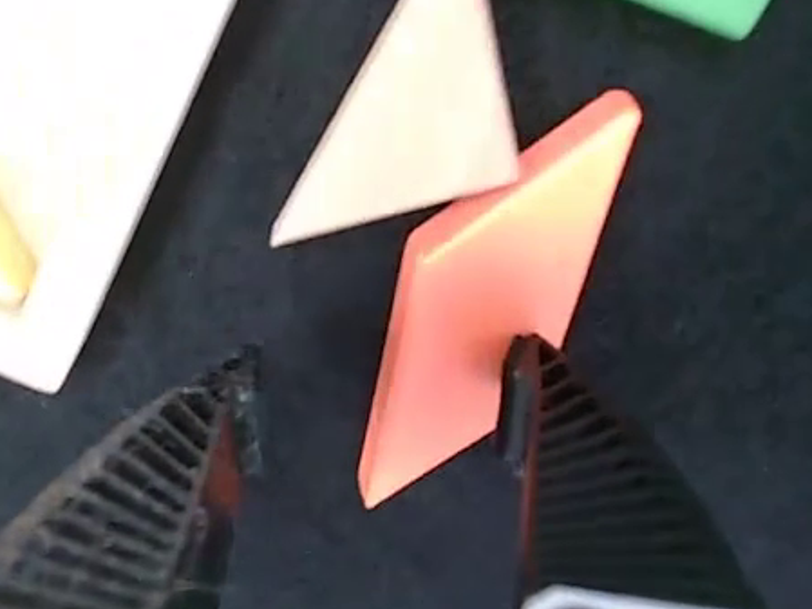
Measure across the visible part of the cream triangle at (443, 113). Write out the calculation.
Physical span ≈ 2.3 cm
Edge pixels: (360, 67), (518, 154)
Span in pixels = √((518 - 360)² + (154 - 67)²) = 180 px
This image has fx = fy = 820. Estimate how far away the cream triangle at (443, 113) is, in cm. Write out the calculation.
Depth = focal length × physical span / span in pixels = 820 × 2.3 / 180 = 10.5 cm
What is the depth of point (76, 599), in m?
0.082
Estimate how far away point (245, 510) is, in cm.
14.5
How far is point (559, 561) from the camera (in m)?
0.085
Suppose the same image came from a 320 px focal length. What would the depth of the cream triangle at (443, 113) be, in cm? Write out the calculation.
Depth = focal length × physical span / span in pixels = 320 × 2.3 / 180 = 4.1 cm
